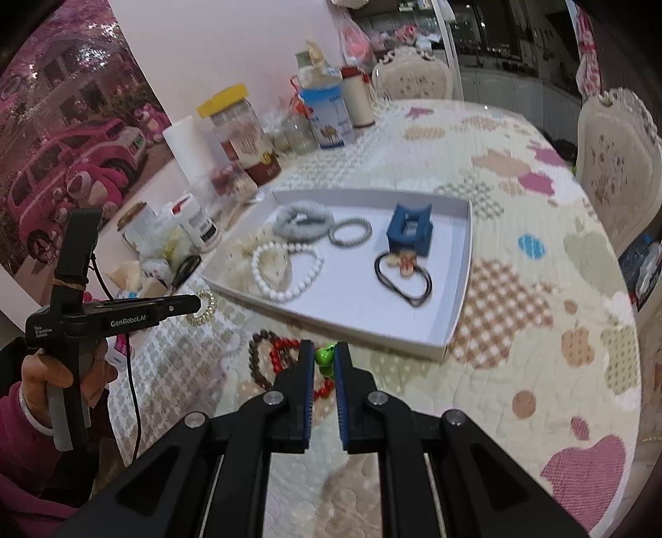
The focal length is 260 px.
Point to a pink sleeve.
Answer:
(20, 419)

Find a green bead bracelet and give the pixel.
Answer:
[324,357]

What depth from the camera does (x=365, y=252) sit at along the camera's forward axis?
1.017ft

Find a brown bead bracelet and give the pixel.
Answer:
(259,364)

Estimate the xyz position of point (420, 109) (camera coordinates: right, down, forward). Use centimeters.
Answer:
(33.8, -58.0, 64.9)

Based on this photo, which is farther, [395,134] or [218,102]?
[395,134]

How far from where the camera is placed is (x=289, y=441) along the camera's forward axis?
0.209 feet

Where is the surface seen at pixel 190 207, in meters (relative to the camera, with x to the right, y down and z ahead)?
(-0.227, -0.132, 0.390)

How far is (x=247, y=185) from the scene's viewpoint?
0.494 metres

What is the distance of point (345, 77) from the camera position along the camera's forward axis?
503 millimetres

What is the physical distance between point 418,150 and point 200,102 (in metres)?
0.557

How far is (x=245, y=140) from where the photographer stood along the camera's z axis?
48.2 centimetres

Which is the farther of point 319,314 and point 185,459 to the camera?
point 319,314

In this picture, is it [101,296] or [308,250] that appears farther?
[101,296]

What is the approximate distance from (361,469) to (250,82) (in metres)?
0.927

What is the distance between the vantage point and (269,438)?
0.064 metres

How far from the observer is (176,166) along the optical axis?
49.2 centimetres

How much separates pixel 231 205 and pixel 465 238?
1.442 feet

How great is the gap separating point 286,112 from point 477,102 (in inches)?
115.70

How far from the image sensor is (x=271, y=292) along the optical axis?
0.964ft
